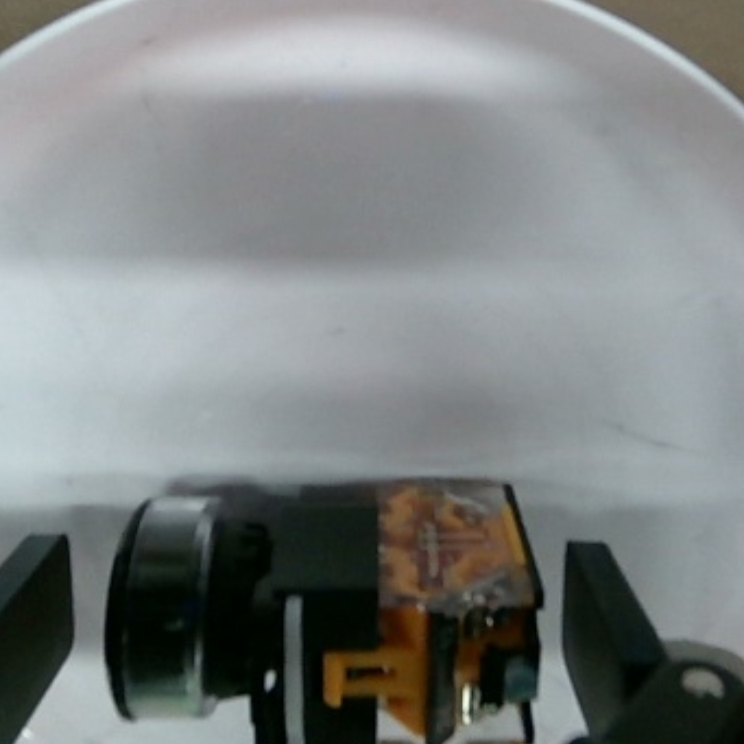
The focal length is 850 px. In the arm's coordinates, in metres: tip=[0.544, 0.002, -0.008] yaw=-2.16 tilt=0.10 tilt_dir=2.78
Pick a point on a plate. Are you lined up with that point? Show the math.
Plate: at (276, 219)
Going straight down, the gripper lands at: (325, 561)
Error right in the picture ≈ -0.006 m
Error up in the picture ≈ 0.069 m
Picture right, in the arm's axes = (cos(yaw), sin(yaw)) = (cos(-2.16), sin(-2.16)) = (-0.556, -0.831)
Picture up, in the arm's axes = (-sin(yaw), cos(yaw)) = (0.831, -0.556)
Move = error right * picture right + error up * picture up = -0.006 * (-0.556, -0.831) + 0.069 * (0.831, -0.556) = (0.061, -0.033) m
New position = tip + move = (0.544, 0.002) + (0.061, -0.033) = (0.605, -0.031) m
Distance to move = sqrt(0.061^2 + (-0.033)^2) = 0.069 m
Lined up (within 0.02 m)? 0.069 >= 0.02, so no
